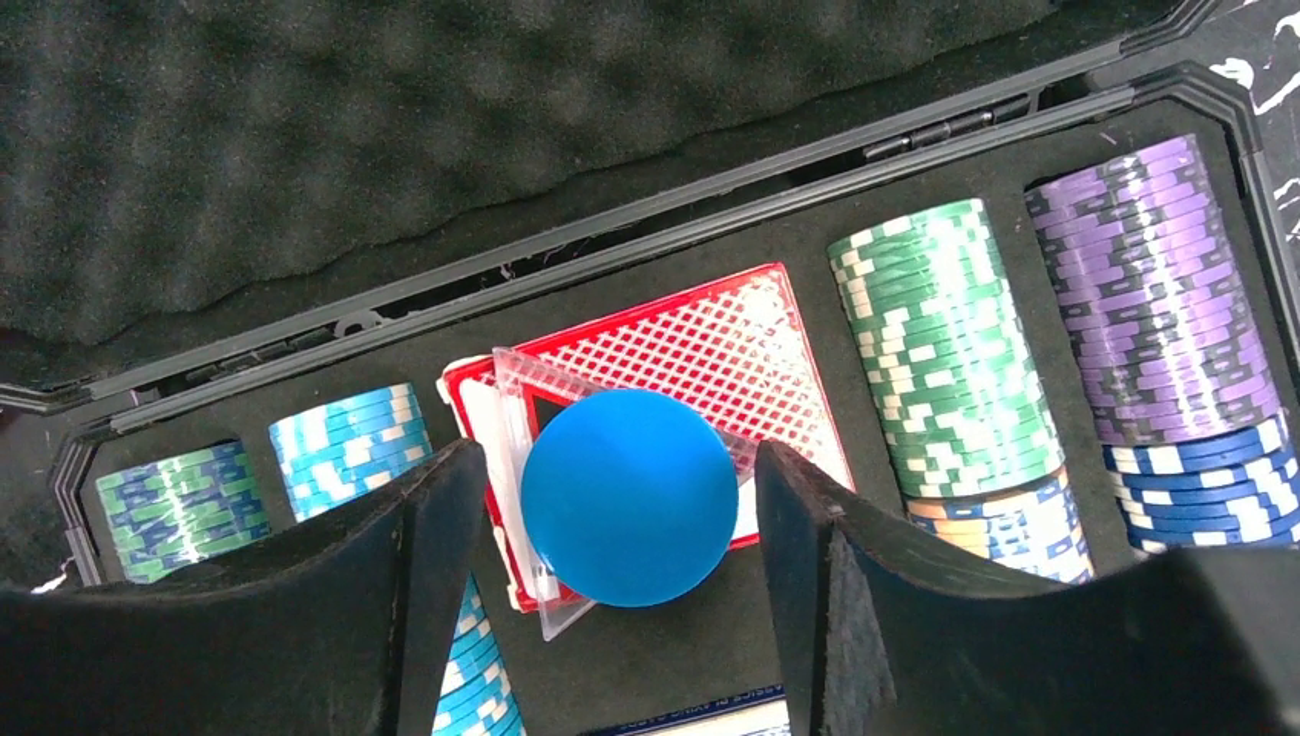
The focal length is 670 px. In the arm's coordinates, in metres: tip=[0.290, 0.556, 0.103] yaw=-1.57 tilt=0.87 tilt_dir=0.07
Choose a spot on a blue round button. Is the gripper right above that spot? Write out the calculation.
Blue round button: at (629, 491)
Going straight down, the gripper lands at: (616, 453)
Offset right in the image: about 0.003 m
Offset up in the image: about -0.008 m
Image right, in the arm's axes = (cos(yaw), sin(yaw)) = (cos(-1.57), sin(-1.57)) = (0.001, -1.000)
Image up, in the arm's axes = (-sin(yaw), cos(yaw)) = (1.000, 0.001)
Move = offset right * image right + offset up * image up = 0.003 * (0.001, -1.000) + (-0.008) * (1.000, 0.001) = (-0.008, -0.003) m
New position = tip + move = (0.290, 0.556) + (-0.008, -0.003) = (0.282, 0.553) m
Length of the move = sqrt((-0.008)^2 + (-0.003)^2) = 0.009 m
Lined up (within 0.02 m)? 0.009 < 0.02, so yes
